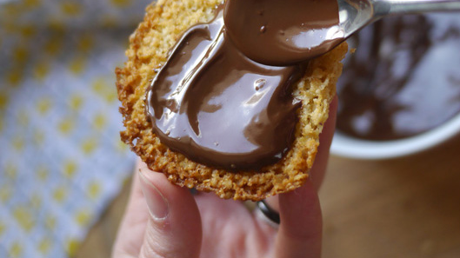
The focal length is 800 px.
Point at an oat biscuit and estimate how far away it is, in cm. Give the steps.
Position in the image: (154, 55)
Edge pixels: (145, 15), (298, 185)
Span in pixels = sqrt((298 - 145)**2 + (185 - 15)**2) = 229 px
True span ~ 7.4 cm
Distance = focal length * true span / span in pixels = 800 * 7.4 / 229 = 25.9 cm
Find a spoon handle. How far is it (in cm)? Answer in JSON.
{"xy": [449, 3], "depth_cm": 24.2}
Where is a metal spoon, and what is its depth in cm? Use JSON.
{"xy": [325, 12], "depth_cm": 25.4}
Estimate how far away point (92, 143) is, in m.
0.375
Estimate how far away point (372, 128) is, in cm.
33.8
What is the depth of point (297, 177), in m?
0.246
